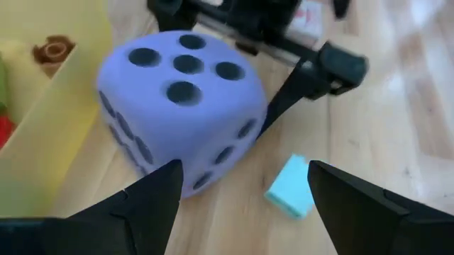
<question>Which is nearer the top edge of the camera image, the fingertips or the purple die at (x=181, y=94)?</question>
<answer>the purple die at (x=181, y=94)</answer>
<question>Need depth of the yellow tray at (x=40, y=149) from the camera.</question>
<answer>13.9 centimeters</answer>
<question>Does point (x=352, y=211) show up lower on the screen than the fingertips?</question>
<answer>yes</answer>
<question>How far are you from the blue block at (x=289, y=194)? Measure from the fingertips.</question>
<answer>7.3 centimeters</answer>
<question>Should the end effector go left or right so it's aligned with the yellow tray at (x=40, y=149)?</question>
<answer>left</answer>
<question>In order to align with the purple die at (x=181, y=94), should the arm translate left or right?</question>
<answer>left</answer>
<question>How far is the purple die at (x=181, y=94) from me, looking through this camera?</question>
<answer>11.7 centimeters</answer>
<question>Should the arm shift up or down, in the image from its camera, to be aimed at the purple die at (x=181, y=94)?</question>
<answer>up</answer>
